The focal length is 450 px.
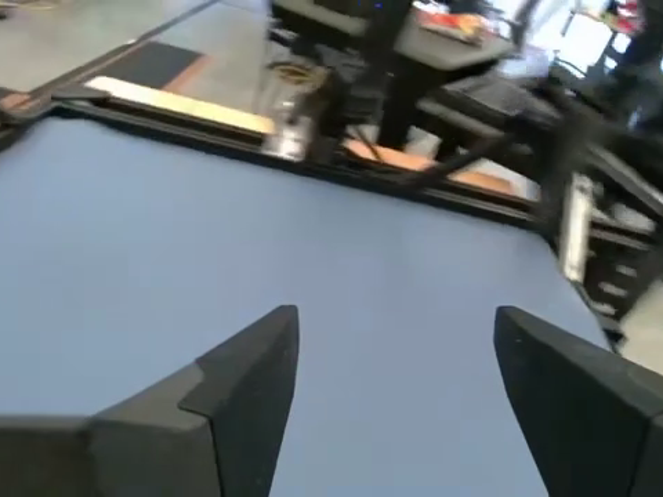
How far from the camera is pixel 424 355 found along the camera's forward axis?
426 millimetres

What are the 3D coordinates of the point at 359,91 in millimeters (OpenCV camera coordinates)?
(38, -205, 585)

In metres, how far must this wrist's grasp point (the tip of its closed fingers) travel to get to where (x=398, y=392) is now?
0.30

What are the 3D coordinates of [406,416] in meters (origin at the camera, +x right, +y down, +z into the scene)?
(0.062, 0.138, 0.364)

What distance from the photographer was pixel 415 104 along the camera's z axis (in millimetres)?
895

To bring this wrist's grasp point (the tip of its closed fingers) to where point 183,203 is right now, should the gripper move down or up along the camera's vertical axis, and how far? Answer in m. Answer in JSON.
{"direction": "up", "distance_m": 0.072}

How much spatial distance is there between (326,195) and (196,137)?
20.1 centimetres

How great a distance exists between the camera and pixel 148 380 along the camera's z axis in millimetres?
339

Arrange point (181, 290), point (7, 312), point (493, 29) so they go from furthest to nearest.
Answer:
point (493, 29), point (181, 290), point (7, 312)

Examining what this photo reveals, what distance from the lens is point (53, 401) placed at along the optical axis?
1.017ft

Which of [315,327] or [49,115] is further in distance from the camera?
[49,115]

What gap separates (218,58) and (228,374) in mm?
3705

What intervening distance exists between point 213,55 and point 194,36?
43.5 centimetres

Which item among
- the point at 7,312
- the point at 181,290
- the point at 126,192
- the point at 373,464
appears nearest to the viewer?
the point at 373,464

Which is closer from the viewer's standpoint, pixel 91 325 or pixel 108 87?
pixel 91 325

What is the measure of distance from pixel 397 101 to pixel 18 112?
63.4 cm

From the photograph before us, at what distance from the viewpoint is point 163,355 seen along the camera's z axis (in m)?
0.36

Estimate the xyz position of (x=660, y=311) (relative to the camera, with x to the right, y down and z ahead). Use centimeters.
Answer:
(173.9, 33.2, 225.3)

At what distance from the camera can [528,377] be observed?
85mm

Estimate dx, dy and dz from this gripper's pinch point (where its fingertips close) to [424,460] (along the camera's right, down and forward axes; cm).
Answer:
(5.6, 14.2, 22.7)

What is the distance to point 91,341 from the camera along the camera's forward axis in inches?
13.95

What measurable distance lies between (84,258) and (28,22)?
3.68 m

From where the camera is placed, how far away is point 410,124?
3.019 ft

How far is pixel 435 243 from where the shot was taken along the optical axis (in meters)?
0.59

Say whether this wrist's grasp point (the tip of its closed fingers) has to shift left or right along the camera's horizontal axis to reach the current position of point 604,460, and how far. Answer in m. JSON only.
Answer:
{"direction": "right", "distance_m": 0.025}

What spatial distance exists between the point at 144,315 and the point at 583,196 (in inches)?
23.60

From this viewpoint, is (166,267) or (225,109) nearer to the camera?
(166,267)
